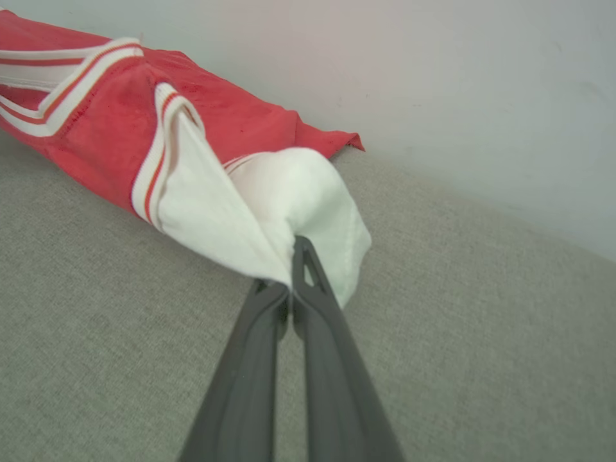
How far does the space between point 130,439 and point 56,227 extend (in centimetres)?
15.1

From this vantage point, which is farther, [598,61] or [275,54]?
[275,54]

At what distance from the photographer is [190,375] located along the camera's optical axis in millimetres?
167

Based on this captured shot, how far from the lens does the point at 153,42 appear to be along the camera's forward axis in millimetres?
563

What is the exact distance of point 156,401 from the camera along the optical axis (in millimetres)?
157

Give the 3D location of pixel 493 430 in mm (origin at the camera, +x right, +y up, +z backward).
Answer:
(104, -113, -179)

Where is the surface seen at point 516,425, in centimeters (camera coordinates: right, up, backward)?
(12.0, -11.2, -18.2)

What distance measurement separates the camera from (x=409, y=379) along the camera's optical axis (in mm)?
187

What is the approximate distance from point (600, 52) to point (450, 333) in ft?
1.13

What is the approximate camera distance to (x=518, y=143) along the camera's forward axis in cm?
41.6

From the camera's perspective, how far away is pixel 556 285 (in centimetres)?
25.6

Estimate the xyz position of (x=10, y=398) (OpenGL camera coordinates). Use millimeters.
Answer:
(-154, -87, -146)

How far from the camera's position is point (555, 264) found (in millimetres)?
275

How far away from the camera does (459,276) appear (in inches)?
9.54

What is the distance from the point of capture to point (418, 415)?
17.6cm

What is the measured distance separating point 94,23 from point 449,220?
0.78 metres

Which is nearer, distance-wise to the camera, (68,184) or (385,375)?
(385,375)

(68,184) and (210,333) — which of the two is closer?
(210,333)

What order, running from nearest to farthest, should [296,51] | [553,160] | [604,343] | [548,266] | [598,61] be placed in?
1. [604,343]
2. [548,266]
3. [598,61]
4. [553,160]
5. [296,51]

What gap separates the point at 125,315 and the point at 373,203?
205 mm

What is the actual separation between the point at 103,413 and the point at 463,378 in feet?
0.67

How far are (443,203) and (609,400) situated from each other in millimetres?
180

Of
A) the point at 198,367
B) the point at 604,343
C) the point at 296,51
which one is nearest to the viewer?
the point at 198,367
